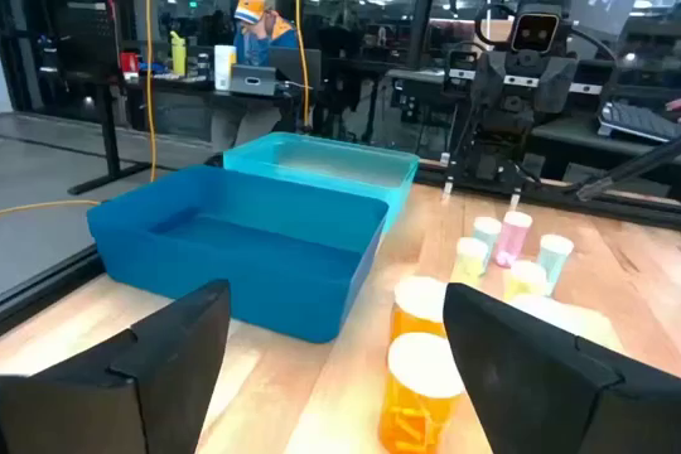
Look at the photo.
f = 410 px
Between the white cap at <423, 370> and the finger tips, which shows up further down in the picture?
the white cap at <423, 370>
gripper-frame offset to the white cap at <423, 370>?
right: 56 mm, down: 94 mm, forward: 90 mm
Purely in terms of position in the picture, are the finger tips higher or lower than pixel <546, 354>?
higher
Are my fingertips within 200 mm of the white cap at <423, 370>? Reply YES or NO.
YES
